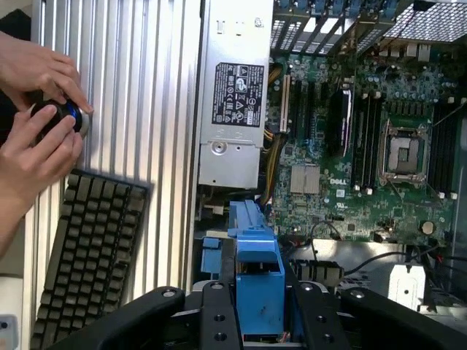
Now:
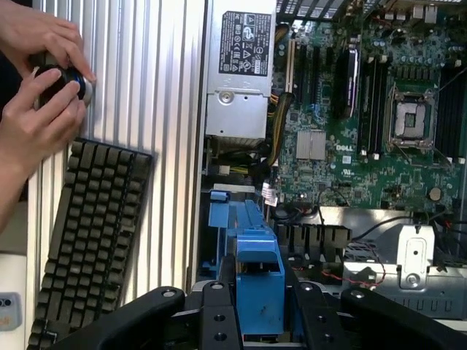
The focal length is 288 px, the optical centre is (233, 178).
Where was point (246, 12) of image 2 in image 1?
[240, 64]
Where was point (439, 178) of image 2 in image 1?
[432, 211]
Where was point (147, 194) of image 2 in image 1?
[143, 225]
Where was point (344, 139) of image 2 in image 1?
[338, 173]
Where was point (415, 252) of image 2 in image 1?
[406, 291]
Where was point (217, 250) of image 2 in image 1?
hidden
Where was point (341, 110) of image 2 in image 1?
[335, 148]
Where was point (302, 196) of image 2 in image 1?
[296, 229]
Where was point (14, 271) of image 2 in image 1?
[12, 296]
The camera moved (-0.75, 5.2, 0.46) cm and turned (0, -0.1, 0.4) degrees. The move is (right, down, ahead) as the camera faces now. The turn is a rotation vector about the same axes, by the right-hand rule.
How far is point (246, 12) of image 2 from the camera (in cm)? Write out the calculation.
Match in image 1: (240, 64)
Lens distortion: small
Without the rotation = (240, 64) rotated by (0, 0.1, -0.4) degrees = (240, 64)
Disparity in y = 64 - 12 = 52 px
Pixels from centre = 64 - 178 = -114 px
Depth = (focal length * move down - pixels from centre * move ahead) / disparity = (288 * 5.2 - (-114) * 0.46) / 52 = (1497.6 - (-52.44)) / 52 = 1550.04 / 52 = 29.8 cm
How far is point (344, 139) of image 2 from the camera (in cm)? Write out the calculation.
Match in image 1: (338, 173)
Lens distortion: small
Without the rotation = (338, 173) rotated by (0, 0.1, -0.4) degrees = (339, 172)
Disparity in y = 172 - 139 = 33 px
Pixels from centre = 172 - 178 = -6 px
Depth = (focal length * move down - pixels from centre * move ahead) / disparity = (288 * 5.2 - (-6) * 0.46) / 33 = (1497.6 - (-2.76)) / 33 = 1500.36 / 33 = 45.5 cm
